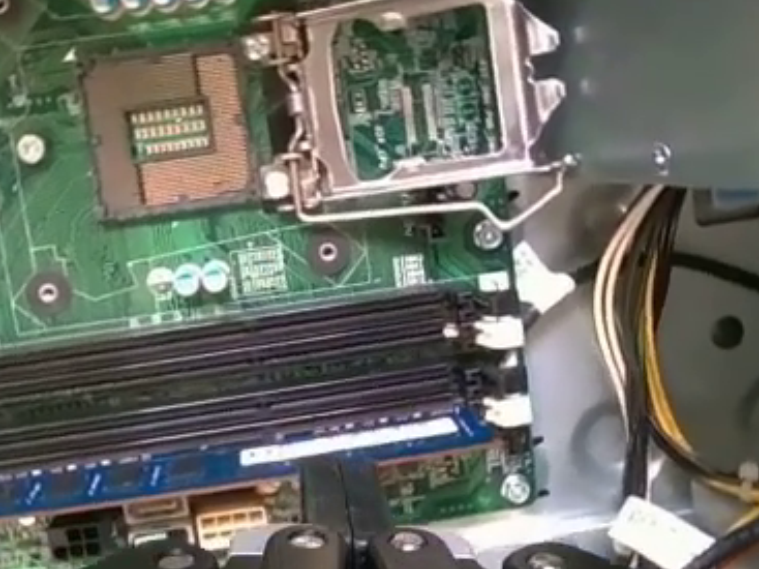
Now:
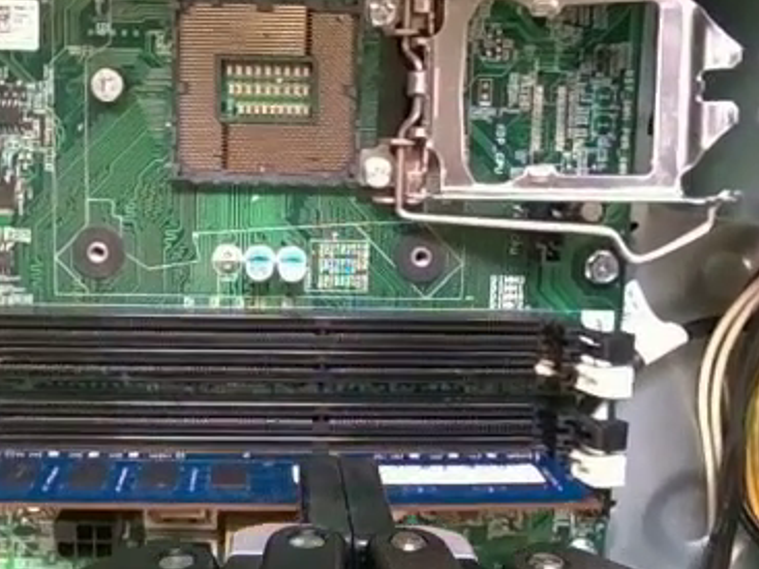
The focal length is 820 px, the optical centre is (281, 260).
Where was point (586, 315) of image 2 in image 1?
[482, 279]
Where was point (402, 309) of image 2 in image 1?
[320, 299]
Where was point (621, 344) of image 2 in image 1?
[506, 300]
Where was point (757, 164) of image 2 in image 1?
[592, 129]
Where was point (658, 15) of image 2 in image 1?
[486, 14]
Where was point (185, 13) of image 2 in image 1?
[87, 76]
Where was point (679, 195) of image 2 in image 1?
[530, 165]
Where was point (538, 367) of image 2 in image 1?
[445, 331]
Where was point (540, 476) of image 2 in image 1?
[455, 426]
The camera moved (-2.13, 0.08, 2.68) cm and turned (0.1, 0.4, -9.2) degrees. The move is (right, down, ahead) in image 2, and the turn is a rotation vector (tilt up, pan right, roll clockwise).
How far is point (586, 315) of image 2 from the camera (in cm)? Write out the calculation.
Match in image 1: (482, 279)
Lens distortion: small
Without the rotation = (482, 279) rotated by (-0.1, -0.4, 9.2) degrees = (470, 312)
Shift in x = 470 - 586 = -116 px
Pixels from centre = 470 - 281 = 189 px
Depth = (focal length × move right - pixels from centre × move ahead) / shift = (820 × (-2.13) - 189 × 2.68) / (-116) = (-1746.6 - 506.52) / (-116) = -2253.12 / (-116) = 19.4 cm
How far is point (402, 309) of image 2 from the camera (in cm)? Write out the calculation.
Match in image 1: (320, 299)
Lens distortion: small
Without the rotation = (320, 299) rotated by (-0.1, -0.4, 9.2) degrees = (307, 306)
Shift in x = 307 - 402 = -95 px
Pixels from centre = 307 - 281 = 26 px
Depth = (focal length × move right - pixels from centre × move ahead) / shift = (820 × (-2.13) - 26 × 2.68) / (-95) = (-1746.6 - 69.68) / (-95) = -1816.28 / (-95) = 19.1 cm
